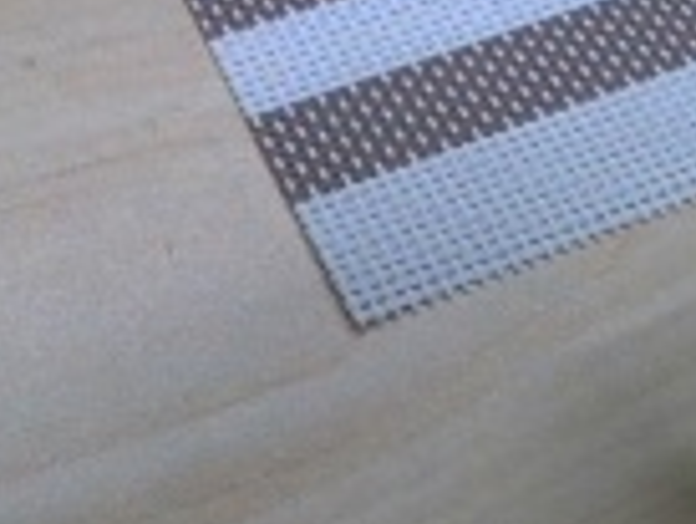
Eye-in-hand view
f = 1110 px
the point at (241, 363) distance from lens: 106 mm
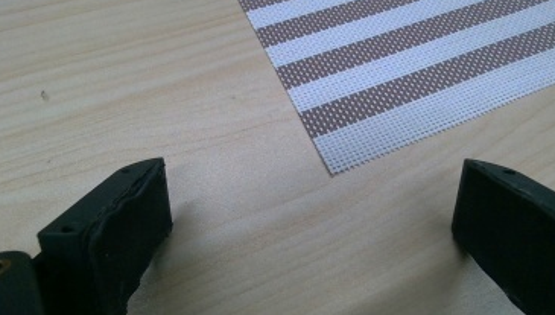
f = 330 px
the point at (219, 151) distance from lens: 113 mm
